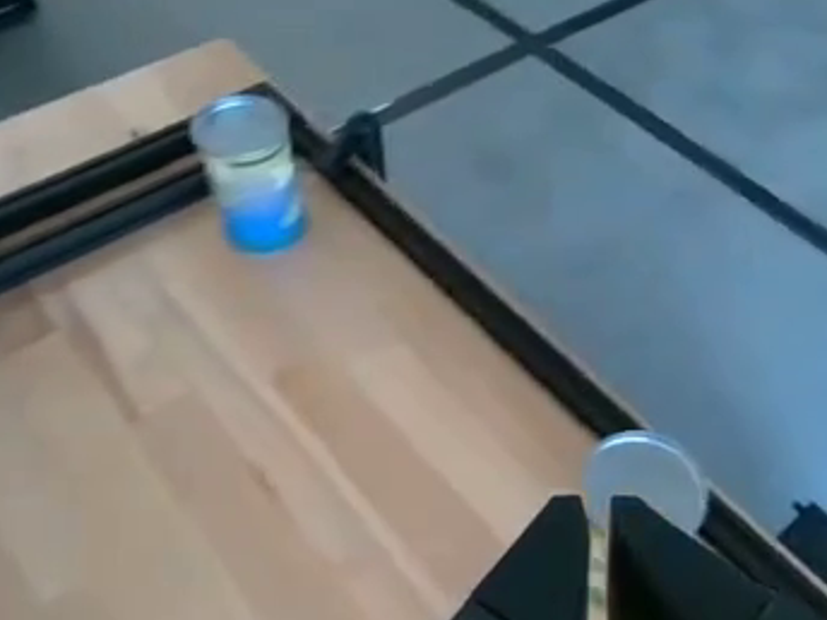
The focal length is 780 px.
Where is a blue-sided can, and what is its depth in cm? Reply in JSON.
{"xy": [239, 128], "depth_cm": 55.3}
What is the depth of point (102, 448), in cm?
51.4
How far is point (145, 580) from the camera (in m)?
0.466
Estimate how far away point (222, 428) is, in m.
0.527
